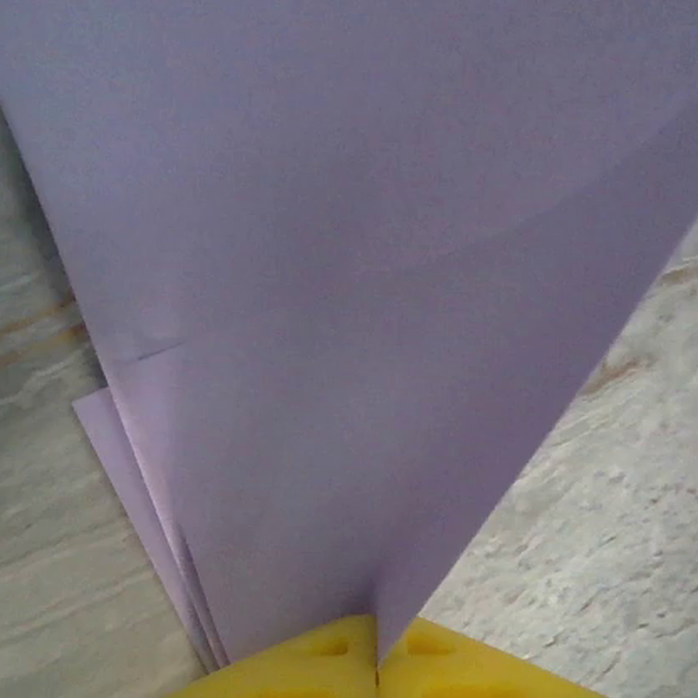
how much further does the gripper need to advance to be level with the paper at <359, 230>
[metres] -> 0.026
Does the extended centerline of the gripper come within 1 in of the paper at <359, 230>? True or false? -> False.
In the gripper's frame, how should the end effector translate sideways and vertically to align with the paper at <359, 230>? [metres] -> left by 0.002, up by 0.054
